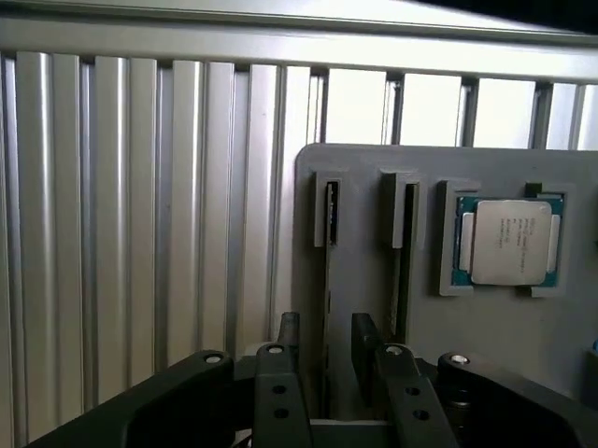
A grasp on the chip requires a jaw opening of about 5.1 centimetres.
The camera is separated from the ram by 17.2 centimetres.
